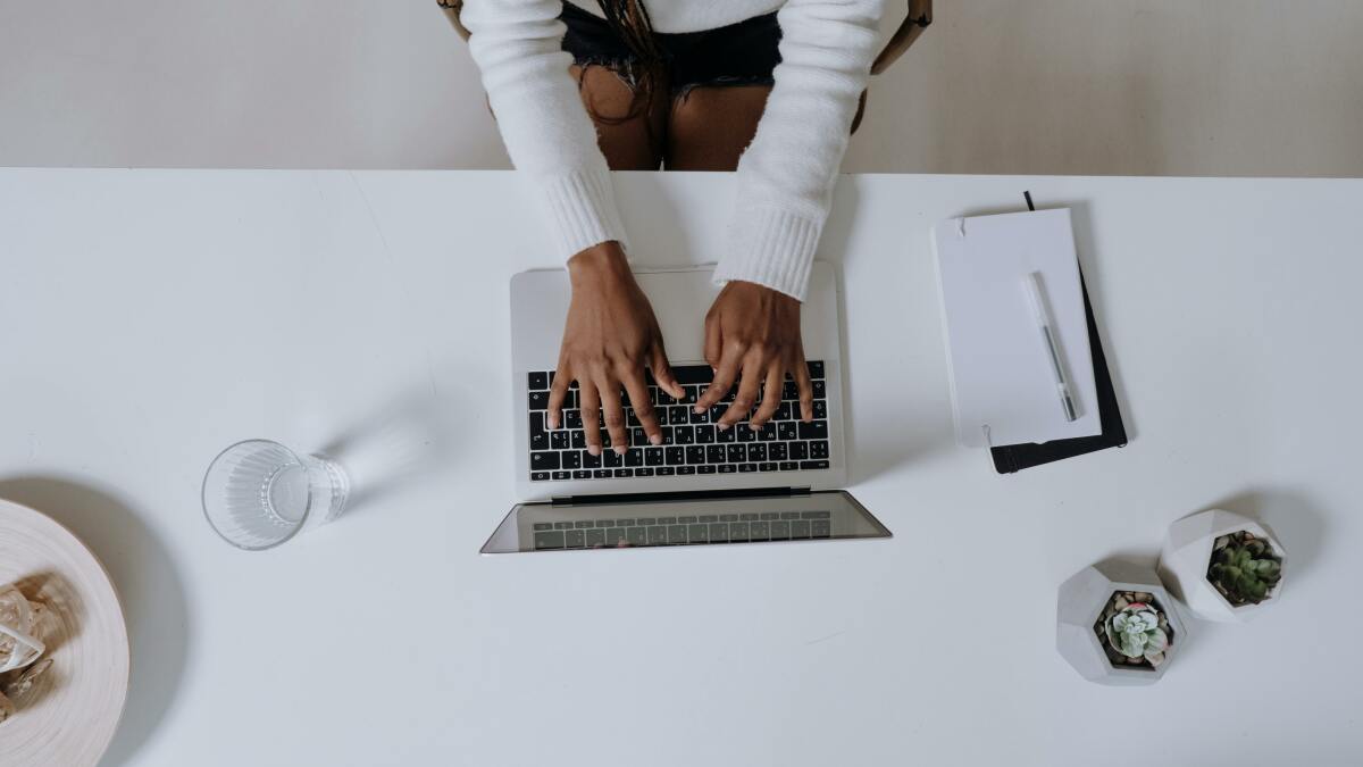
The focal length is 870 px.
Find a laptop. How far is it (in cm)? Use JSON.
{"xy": [693, 445], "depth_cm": 77.5}
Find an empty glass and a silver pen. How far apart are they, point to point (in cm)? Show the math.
Empty glass: at (270, 493), depth ≈ 78.1 cm
Silver pen: at (1048, 341), depth ≈ 79.6 cm
Offset across the image ≈ 71.6 cm
Depth offset = 79.6 - 78.1 = 1.5 cm
Distance = √(offset across the image² + depth offset²) = √(71.6² + 1.5²) = 71.6 cm
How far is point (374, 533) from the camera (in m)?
0.779
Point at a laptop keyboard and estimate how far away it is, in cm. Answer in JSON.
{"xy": [680, 434], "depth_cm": 77.7}
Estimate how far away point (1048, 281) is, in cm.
81.0
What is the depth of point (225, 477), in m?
0.752
